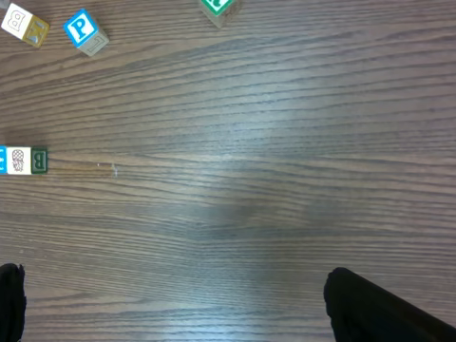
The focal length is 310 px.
To centre the wooden cube seen at x=89, y=39 in the shot, which way should the camera pan, right or left? left
Want the green-faced cube seen at x=39, y=151 closer to the image centre? Push it from which side, right or left? left
Which direction, right or left, in the camera's frame, would you tell someone to slide the green-faced cube seen at x=39, y=151 so it sits level with the gripper side to side? right
